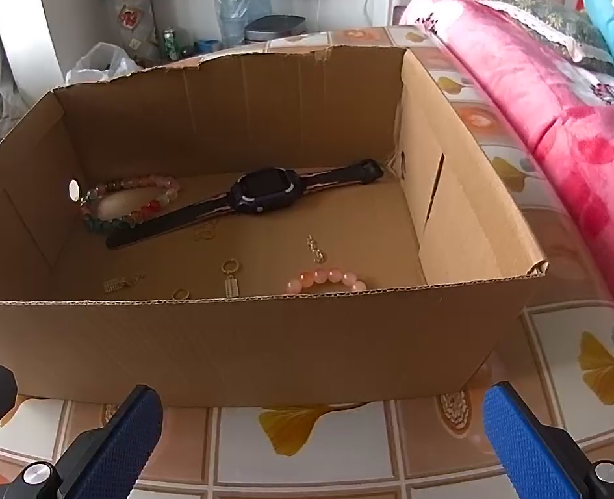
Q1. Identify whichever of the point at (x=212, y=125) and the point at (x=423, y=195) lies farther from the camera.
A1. the point at (x=212, y=125)

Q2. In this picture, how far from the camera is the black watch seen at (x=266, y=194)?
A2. approx. 30.2 cm

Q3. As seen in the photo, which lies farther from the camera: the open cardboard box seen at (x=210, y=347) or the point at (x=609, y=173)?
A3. the point at (x=609, y=173)

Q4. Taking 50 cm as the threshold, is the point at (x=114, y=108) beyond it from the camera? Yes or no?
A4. no

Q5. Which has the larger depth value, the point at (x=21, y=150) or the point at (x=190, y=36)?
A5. the point at (x=190, y=36)

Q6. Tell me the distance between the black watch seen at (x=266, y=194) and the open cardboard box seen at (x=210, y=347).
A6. approx. 17.3 cm

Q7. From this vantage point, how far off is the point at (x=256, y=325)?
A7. approx. 13.6 cm

